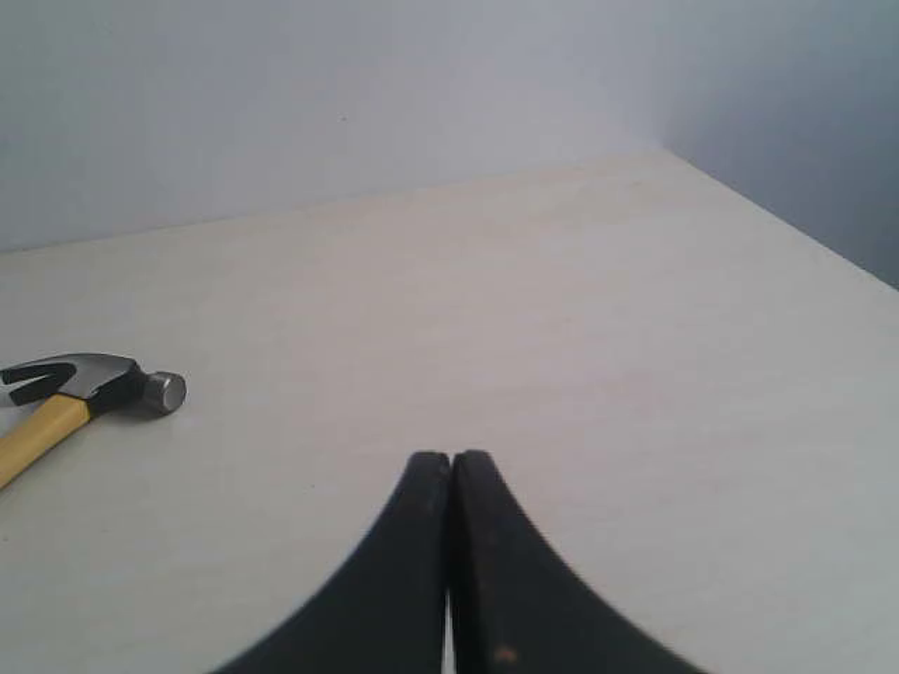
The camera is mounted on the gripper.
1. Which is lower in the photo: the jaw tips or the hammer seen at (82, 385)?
the jaw tips
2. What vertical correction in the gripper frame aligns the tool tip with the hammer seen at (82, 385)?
down 4.5 inches
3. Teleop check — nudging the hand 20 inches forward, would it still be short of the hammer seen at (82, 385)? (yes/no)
no
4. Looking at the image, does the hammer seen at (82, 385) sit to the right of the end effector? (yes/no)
no
